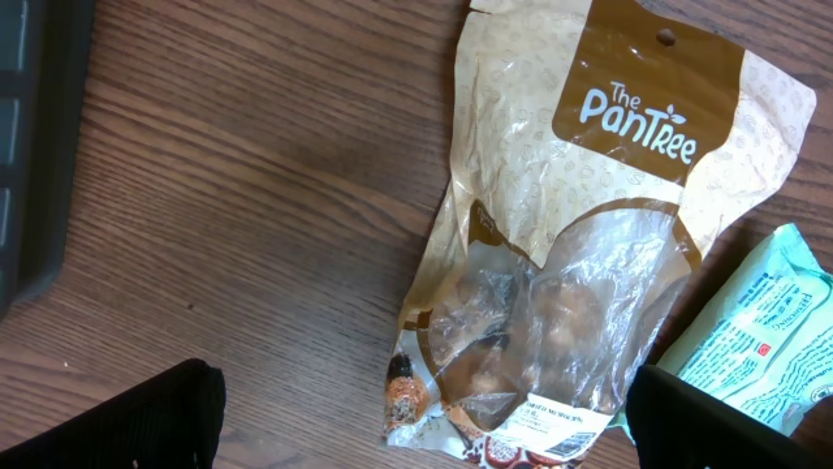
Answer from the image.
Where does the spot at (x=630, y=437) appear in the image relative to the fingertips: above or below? below
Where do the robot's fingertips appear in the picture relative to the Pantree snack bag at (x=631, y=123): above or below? below
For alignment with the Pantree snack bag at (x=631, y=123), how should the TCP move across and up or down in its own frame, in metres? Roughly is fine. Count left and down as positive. -0.08, -0.04
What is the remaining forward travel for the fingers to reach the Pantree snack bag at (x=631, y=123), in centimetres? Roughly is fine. 9
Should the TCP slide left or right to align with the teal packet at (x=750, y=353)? right
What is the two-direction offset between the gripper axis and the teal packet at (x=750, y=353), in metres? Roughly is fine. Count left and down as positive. -0.15, 0.06
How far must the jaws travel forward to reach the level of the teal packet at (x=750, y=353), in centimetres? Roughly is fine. 7
